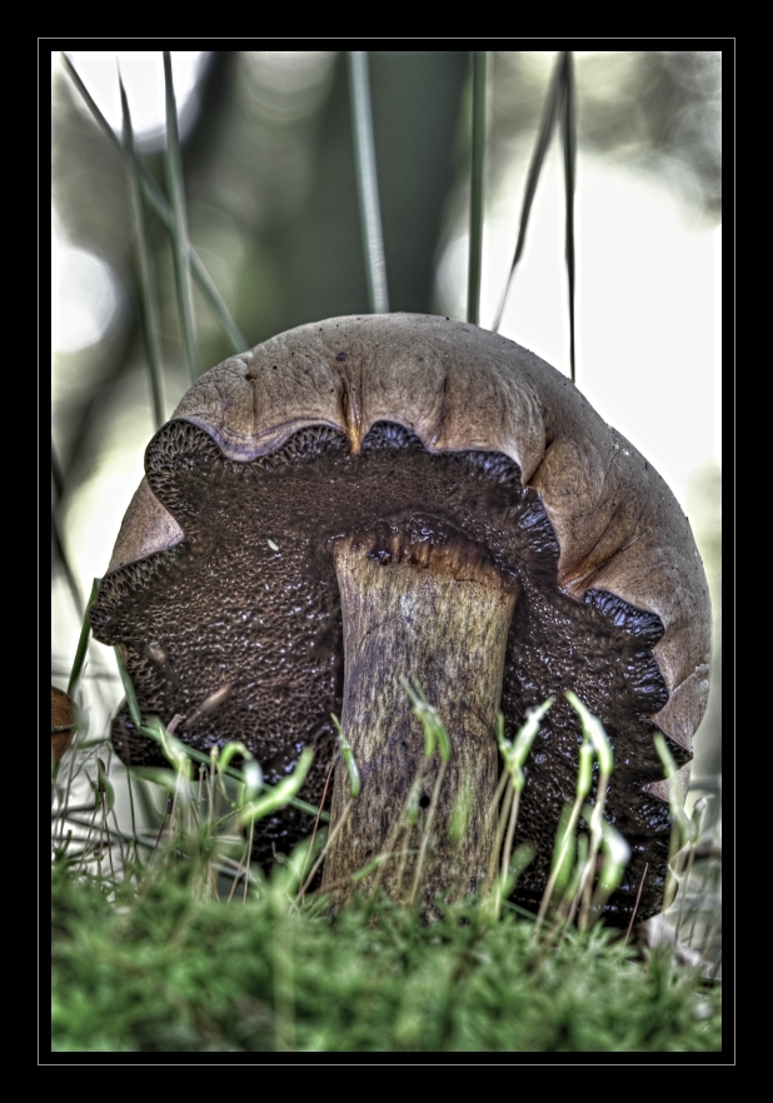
Operator: Say whether the mushroom cap at <468, 419> sits closer to the lens than the small brown mushroom at <412, 579> does.
Robot: Yep
Operator: is the surface at <540, 490> closer than 3 inches to the camera
Robot: Nope
Operator: How far from the camera would you say the mushroom stem at <382, 728> is? A rough figure will do.
Robot: 7 inches
Operator: Is the surface at <222, 657> in front of the surface at <347, 858>, as seen from the camera?
Robot: Nope
Operator: Using depth, how far is the mushroom cap at <468, 419> from the mushroom stem at <382, 728>? A rough figure will do.
Robot: 2 inches
Operator: Give me the depth of the surface at <181, 540>. A rough figure will do.
Robot: 7 inches
Operator: Measure the straight-line distance from the surface at <222, 657> to the small brown mushroom at <412, 579>. A rough figure will do.
Robot: 2 inches
